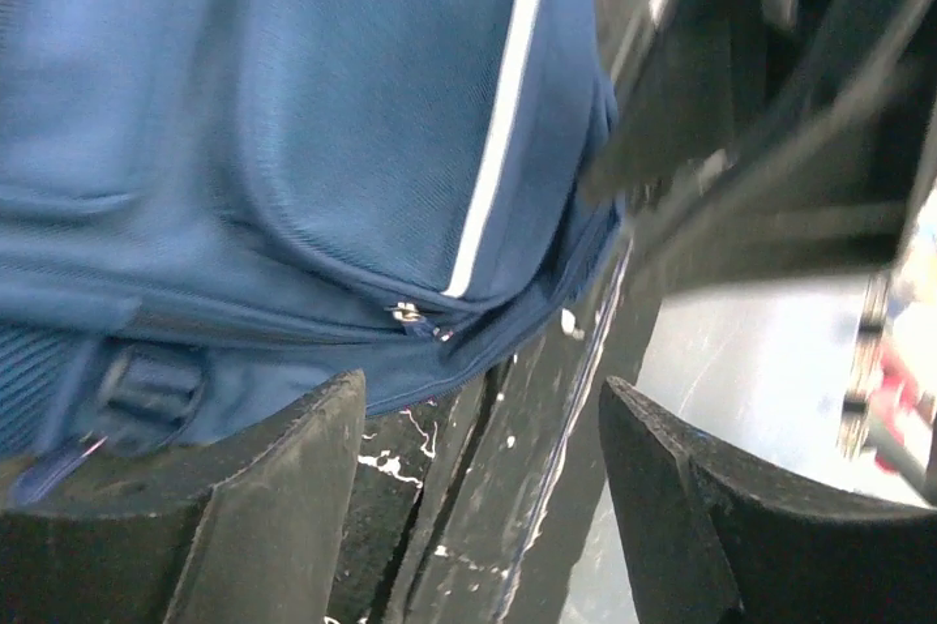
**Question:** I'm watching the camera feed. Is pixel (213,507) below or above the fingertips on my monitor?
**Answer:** below

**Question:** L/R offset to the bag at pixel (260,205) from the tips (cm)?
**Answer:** left 6.9 centimeters

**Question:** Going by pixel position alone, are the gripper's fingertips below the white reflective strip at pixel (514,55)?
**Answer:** yes

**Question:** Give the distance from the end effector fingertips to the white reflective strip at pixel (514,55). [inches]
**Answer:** around 6.2 inches

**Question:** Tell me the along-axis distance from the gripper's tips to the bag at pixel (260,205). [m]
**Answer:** around 0.058 meters

